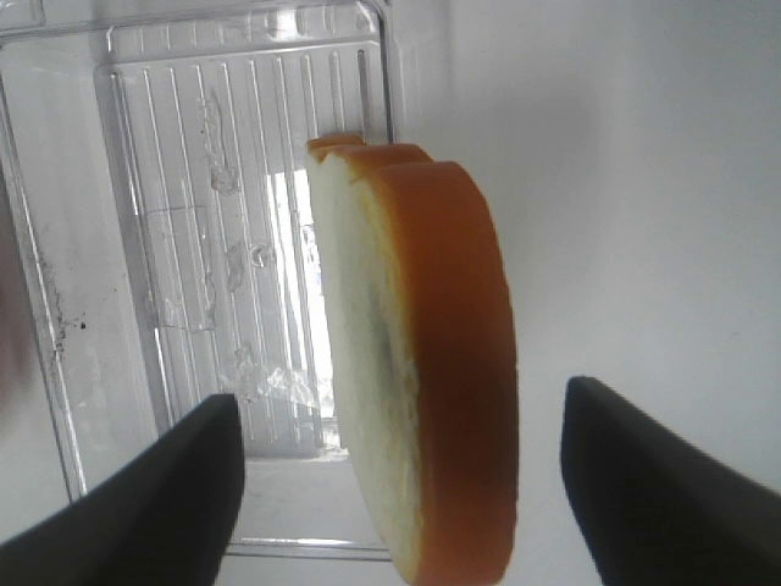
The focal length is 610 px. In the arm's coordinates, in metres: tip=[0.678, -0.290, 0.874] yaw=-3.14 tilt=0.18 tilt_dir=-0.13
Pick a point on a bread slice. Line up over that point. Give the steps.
Bread slice: at (415, 365)
Spot straight below the gripper: (392, 427)
Offset right in the image ≈ 0.005 m
Offset up in the image ≈ 0.016 m
Image right, in the arm's axes = (cos(yaw), sin(yaw)) = (cos(-3.14), sin(-3.14)) = (-1.000, -0.002)
Image up, in the arm's axes = (-sin(yaw), cos(yaw)) = (0.002, -1.000)
Move = offset right * image right + offset up * image up = 0.005 * (-1.000, -0.002) + 0.016 * (0.002, -1.000) = (-0.005, -0.016) m
Target = tip + move = (0.678, -0.290) + (-0.005, -0.016) = (0.673, -0.306) m
Length of the move = sqrt((-0.005)^2 + (-0.016)^2) = 0.017 m
Lined up already (within 0.02 m)? 0.017 < 0.02, so yes
